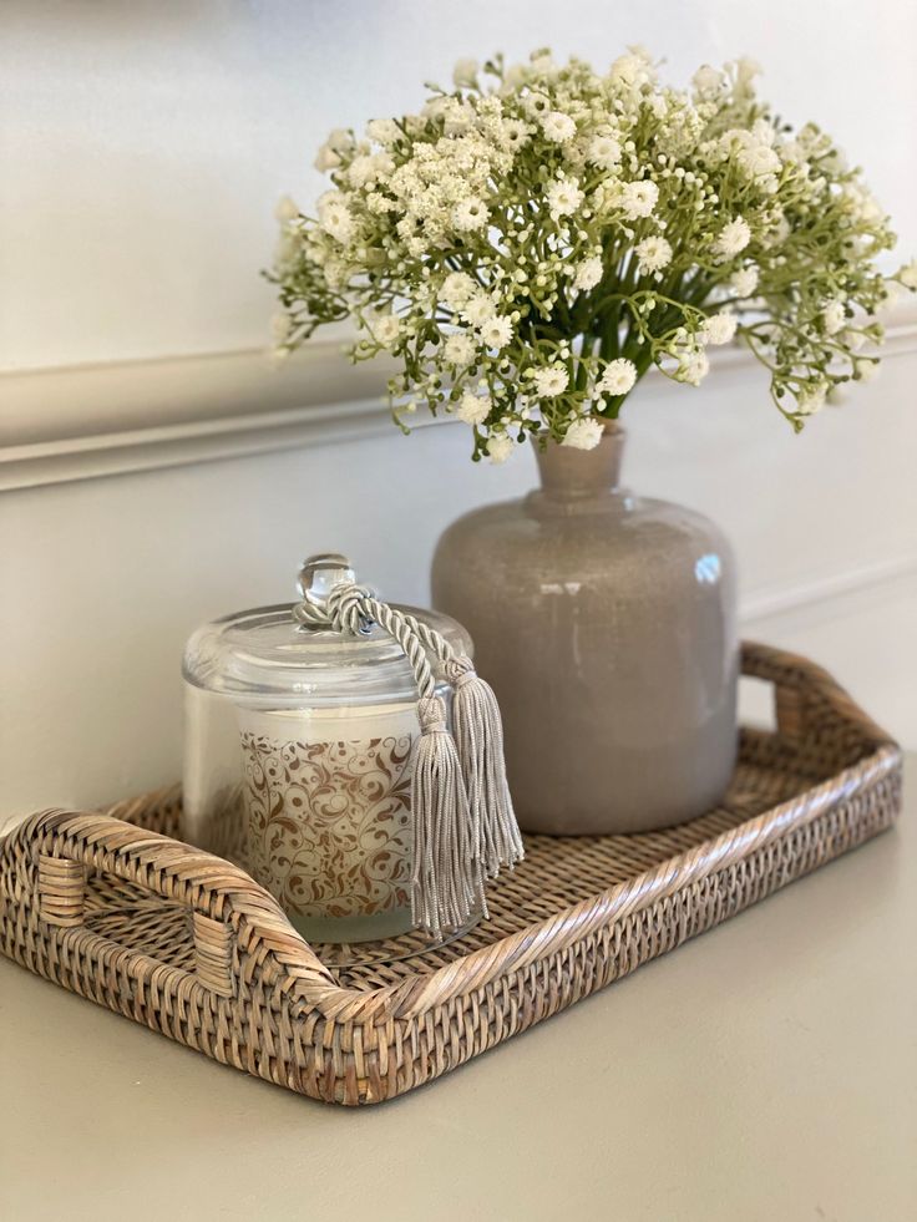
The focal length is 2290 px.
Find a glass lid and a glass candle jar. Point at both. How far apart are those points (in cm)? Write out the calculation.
Glass lid: pixel (307, 652), depth ~ 98.9 cm
Glass candle jar: pixel (307, 761), depth ~ 98.5 cm
Offset across the image ~ 4.7 cm
Depth offset = 98.9 - 98.5 = 0.4 cm
Straight-line distance = sqrt(offset across the image**2 + depth offset**2) = sqrt(4.7**2 + 0.4**2) = 4.7 cm
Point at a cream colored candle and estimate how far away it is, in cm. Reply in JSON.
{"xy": [333, 816], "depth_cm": 99.1}
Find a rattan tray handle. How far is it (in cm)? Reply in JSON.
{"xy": [165, 877], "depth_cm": 93.9}
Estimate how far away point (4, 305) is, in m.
1.07
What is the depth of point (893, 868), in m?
1.13
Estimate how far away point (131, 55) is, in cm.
109.9
